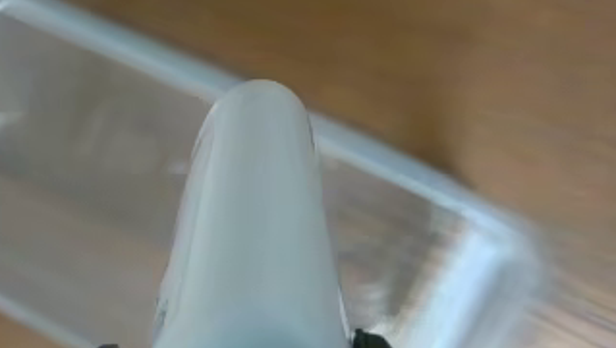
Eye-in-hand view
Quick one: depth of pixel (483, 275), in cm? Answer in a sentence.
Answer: In this image, the depth of pixel (483, 275) is roughly 35.0 centimeters.
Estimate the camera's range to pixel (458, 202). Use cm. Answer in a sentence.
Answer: Pixel (458, 202) sits 34.3 centimeters from the camera.
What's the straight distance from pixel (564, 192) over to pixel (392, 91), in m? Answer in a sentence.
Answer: Measured point to point, pixel (564, 192) and pixel (392, 91) are 0.099 meters apart.
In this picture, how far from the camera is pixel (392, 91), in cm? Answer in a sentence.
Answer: Pixel (392, 91) appears at a camera distance of 33.3 centimeters.
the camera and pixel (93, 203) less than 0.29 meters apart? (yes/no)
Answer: no
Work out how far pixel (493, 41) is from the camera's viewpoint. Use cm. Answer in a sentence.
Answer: The depth of pixel (493, 41) is 32.5 centimeters.
